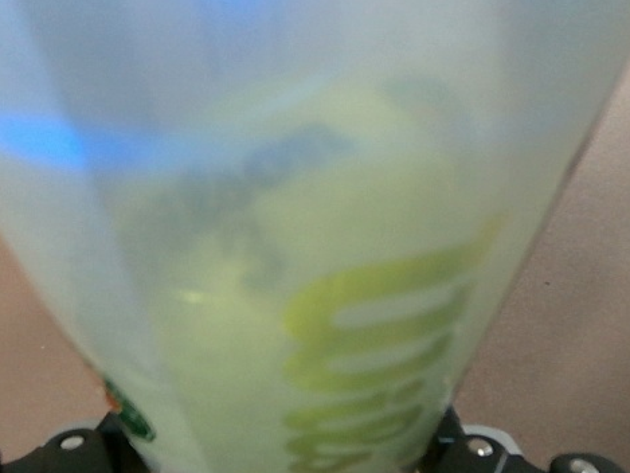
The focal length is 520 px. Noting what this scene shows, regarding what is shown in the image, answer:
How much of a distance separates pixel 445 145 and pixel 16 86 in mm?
151

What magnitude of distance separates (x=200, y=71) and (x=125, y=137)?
33 millimetres

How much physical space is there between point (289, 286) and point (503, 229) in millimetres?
129

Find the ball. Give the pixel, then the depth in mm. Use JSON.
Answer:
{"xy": [333, 340], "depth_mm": 120}

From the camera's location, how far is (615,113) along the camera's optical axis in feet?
0.965

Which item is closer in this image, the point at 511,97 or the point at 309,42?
the point at 309,42

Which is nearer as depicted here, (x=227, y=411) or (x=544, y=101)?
(x=227, y=411)

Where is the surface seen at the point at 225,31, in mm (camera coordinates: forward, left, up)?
(172, 30, 69)

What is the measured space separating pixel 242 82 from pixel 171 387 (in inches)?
3.89

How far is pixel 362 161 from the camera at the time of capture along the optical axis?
165mm

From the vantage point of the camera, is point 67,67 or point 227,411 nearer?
point 227,411

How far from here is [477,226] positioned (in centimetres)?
21.0

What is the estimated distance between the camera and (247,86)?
0.557ft

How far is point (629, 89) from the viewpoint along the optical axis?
0.309 metres

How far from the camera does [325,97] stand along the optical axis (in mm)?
171

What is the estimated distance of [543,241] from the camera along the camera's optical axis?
0.237 metres

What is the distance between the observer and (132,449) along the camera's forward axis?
5.20 inches

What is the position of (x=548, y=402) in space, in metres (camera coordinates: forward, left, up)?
(0.190, -0.085, -0.060)
